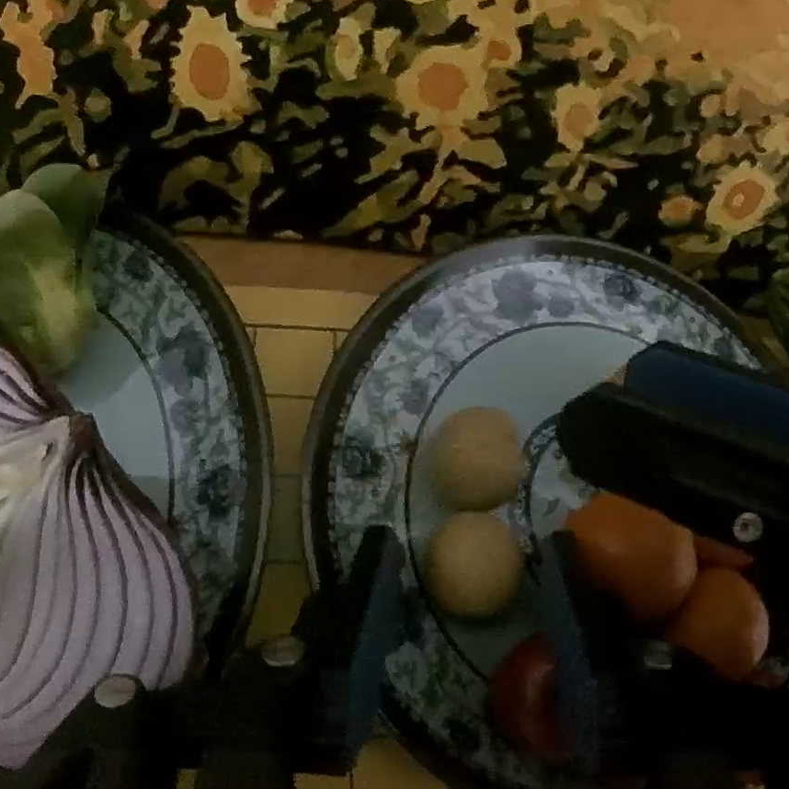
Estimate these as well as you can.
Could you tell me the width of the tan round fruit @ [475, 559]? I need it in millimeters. 22 mm.
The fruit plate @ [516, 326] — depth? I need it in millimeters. 173 mm.
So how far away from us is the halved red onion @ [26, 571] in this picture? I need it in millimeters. 68 mm.
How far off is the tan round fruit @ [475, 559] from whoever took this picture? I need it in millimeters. 123 mm.
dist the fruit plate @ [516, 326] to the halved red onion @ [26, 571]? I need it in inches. 5.7 in.
